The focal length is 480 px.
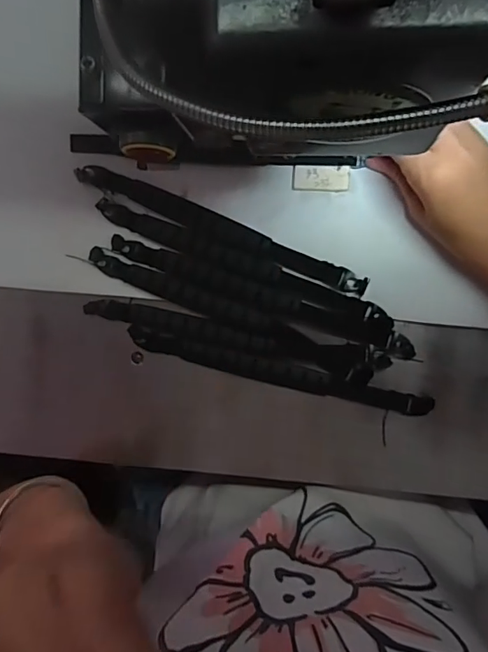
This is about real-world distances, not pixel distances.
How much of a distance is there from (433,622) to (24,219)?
1.291 feet

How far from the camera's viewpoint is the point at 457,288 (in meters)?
0.334

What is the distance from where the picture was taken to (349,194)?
34.6cm

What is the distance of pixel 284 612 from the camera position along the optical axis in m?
0.276

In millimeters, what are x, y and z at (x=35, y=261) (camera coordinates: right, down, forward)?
(-165, -51, 379)

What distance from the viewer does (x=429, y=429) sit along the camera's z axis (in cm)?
35.5

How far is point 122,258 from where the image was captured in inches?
14.57

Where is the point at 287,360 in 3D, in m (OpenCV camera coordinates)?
(0.032, 0.025, 0.355)

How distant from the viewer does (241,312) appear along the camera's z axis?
35.6 centimetres

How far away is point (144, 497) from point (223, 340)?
28.7 centimetres

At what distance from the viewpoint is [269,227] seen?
350 millimetres

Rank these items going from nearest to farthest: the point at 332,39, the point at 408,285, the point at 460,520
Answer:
the point at 332,39
the point at 408,285
the point at 460,520

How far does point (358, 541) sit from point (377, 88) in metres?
0.325

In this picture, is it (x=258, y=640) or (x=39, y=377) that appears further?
(x=39, y=377)

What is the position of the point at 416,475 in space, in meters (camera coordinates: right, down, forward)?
(0.134, 0.116, 0.371)

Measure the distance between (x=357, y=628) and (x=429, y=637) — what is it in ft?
0.128

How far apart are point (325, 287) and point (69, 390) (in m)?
0.227

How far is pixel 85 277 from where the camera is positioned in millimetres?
374

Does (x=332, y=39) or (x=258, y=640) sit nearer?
(x=332, y=39)

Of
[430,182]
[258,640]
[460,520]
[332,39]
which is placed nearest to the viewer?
[332,39]

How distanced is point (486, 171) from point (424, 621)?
0.861 feet

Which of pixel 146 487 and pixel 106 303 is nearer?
pixel 106 303

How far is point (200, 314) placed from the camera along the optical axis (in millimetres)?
363
